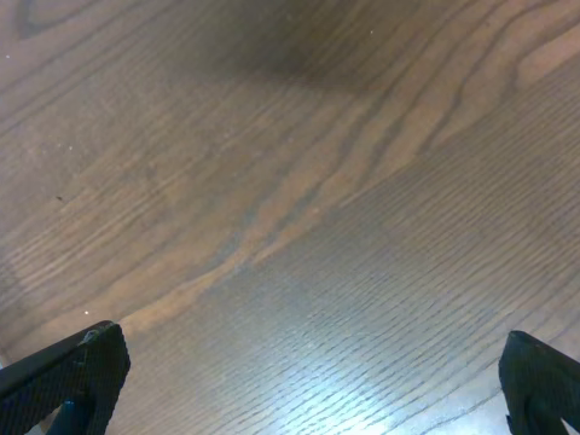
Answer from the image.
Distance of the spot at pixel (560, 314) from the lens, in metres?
About 0.257 m.
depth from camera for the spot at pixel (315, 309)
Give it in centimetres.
About 28.4 cm.
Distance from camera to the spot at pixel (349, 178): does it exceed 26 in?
No.
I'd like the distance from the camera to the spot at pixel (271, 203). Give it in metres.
About 0.290 m.
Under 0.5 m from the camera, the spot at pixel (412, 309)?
Yes.
